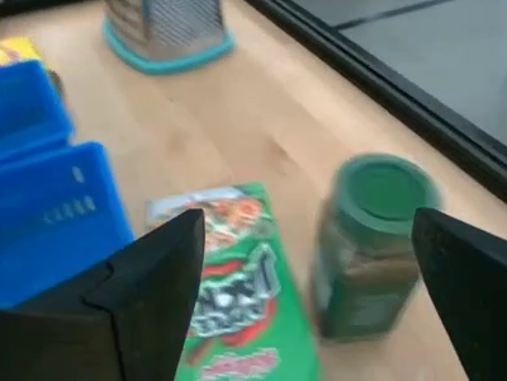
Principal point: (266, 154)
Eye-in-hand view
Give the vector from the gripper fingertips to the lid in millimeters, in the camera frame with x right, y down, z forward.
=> (37, -4, 59)
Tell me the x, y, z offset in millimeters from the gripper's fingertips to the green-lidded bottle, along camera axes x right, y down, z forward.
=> (30, 28, 62)
